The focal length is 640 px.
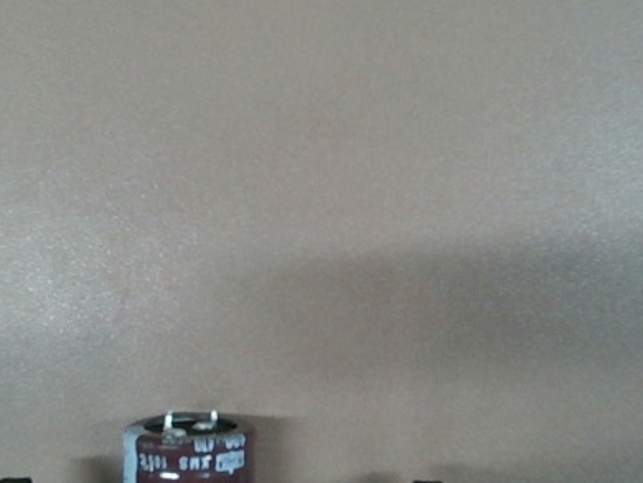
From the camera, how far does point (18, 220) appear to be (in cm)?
16.3

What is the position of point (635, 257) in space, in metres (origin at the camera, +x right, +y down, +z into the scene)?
(0.076, 0.004, 0.163)

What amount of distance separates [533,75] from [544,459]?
0.095m

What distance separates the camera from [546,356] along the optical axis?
16.1 centimetres

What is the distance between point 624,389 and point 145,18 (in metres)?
0.153

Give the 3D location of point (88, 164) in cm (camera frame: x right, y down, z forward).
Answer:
(-6.1, -2.0, 16.4)

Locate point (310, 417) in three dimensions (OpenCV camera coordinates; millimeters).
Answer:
(-3, 45, 160)

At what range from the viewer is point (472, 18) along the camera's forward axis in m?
0.167

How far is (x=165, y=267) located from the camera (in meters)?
0.162

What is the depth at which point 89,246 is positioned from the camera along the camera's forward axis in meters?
0.162

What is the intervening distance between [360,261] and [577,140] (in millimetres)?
61

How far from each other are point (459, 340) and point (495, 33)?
0.077m

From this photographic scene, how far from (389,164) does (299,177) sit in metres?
0.023

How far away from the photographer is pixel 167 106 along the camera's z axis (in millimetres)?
165

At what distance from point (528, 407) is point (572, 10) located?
99mm

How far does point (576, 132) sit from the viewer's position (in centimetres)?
16.5

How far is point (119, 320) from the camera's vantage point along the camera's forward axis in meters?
0.161

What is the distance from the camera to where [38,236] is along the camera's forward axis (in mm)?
162
